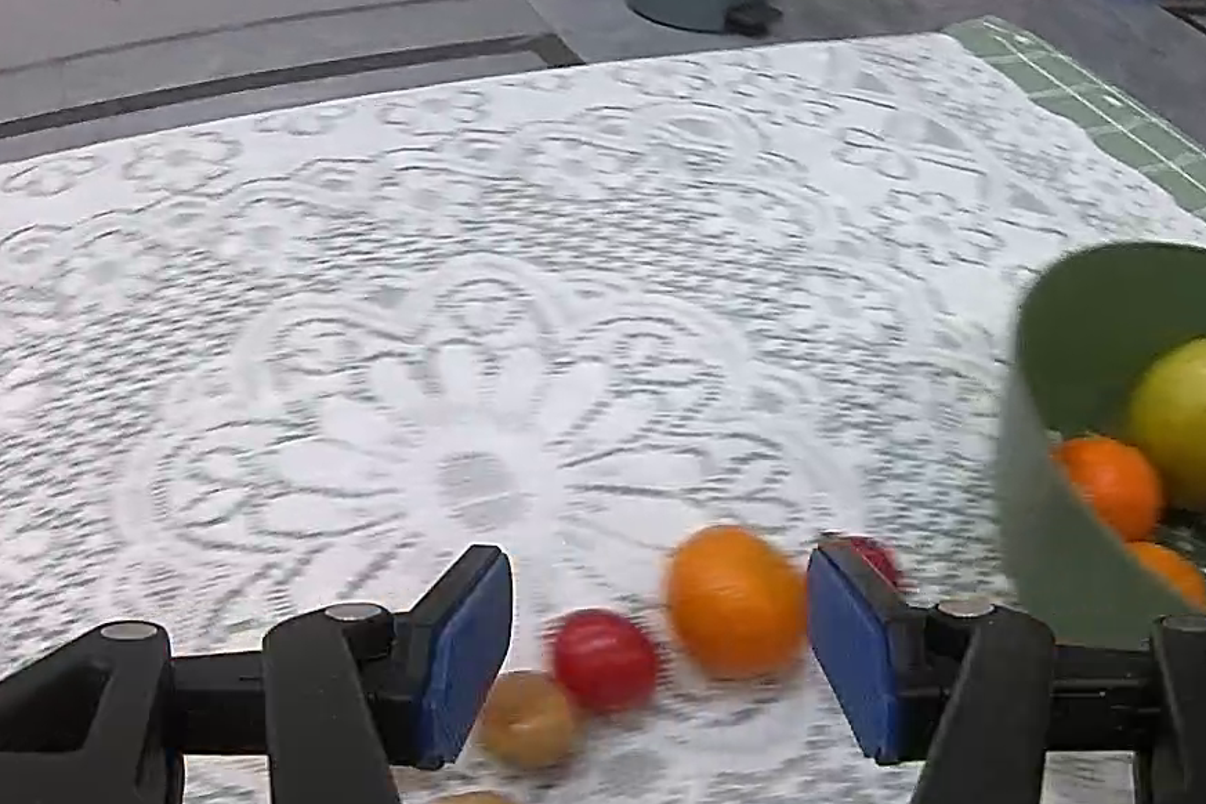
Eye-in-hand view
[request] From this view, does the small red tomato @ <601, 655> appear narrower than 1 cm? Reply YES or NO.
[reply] NO
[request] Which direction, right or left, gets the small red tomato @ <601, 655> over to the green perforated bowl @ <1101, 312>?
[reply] right
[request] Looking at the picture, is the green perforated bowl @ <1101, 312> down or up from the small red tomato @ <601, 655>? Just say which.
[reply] up
